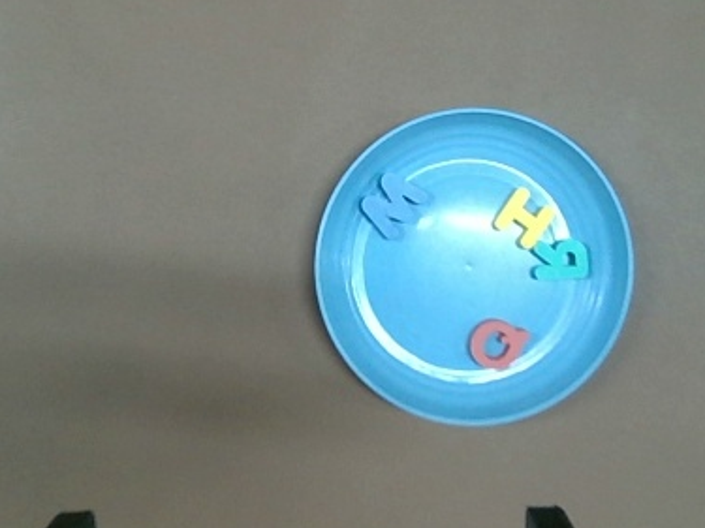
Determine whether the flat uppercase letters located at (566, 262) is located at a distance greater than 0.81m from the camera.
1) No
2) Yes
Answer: 1) No
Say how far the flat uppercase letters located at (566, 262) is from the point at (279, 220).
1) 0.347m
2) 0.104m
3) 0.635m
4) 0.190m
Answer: 4) 0.190m
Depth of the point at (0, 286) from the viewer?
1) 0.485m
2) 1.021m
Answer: 1) 0.485m
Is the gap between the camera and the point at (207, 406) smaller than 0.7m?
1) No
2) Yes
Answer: 2) Yes
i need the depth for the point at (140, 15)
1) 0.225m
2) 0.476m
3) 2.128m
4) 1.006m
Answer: 2) 0.476m
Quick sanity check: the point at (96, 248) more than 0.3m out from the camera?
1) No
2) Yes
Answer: 2) Yes
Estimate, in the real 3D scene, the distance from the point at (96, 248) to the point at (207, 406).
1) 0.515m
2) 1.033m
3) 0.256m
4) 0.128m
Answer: 4) 0.128m
